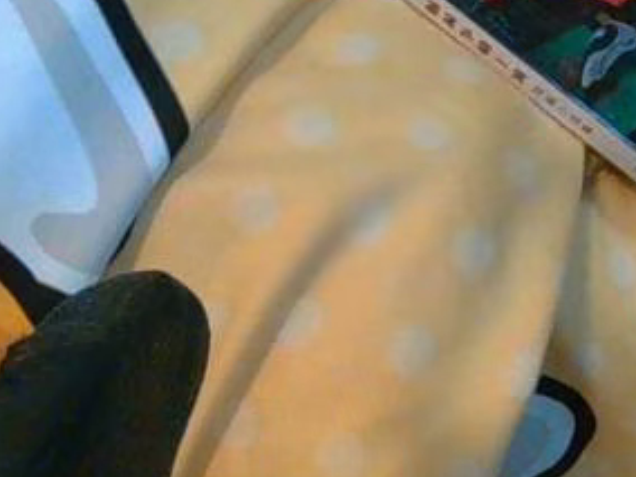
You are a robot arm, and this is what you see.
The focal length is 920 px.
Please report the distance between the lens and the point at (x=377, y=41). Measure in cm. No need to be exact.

23

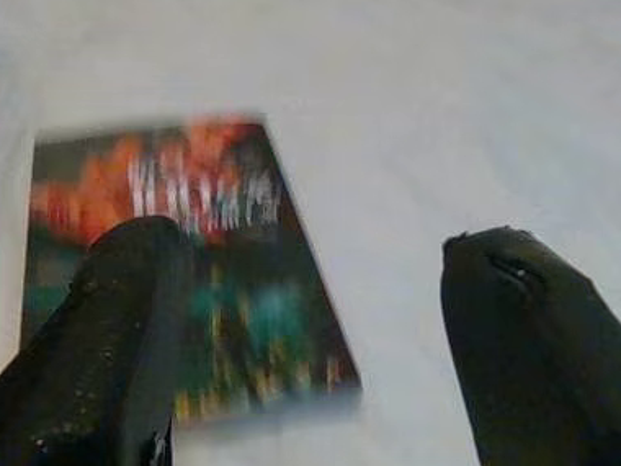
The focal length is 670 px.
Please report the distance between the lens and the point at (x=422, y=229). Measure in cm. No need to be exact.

39

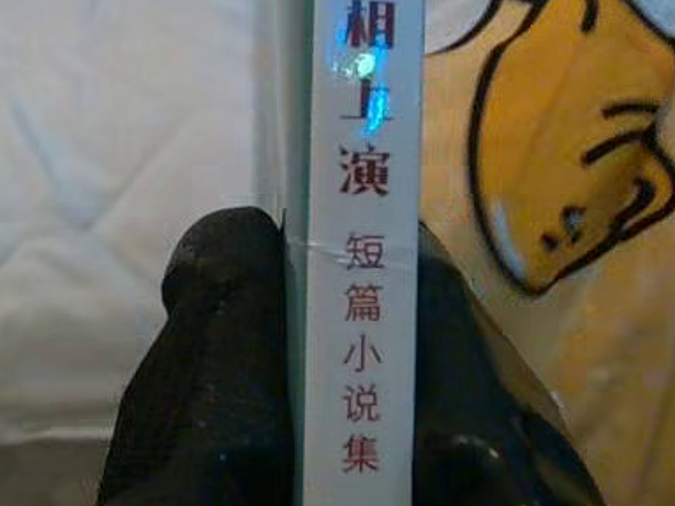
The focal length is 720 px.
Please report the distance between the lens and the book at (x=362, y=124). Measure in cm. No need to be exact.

6

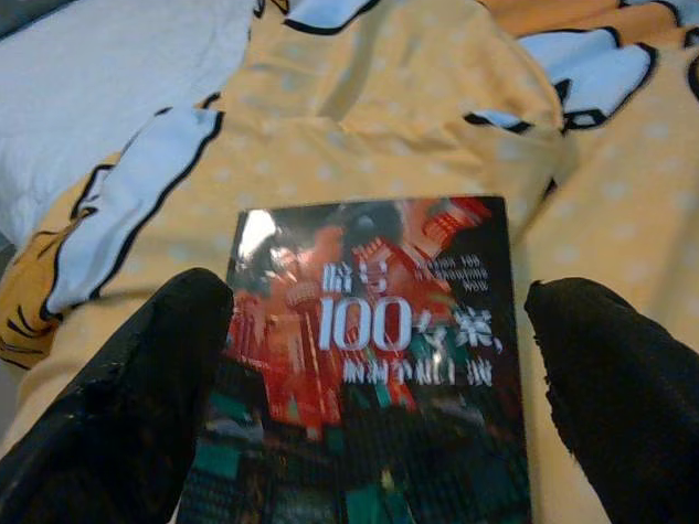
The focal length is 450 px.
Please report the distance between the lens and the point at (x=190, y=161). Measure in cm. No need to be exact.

29

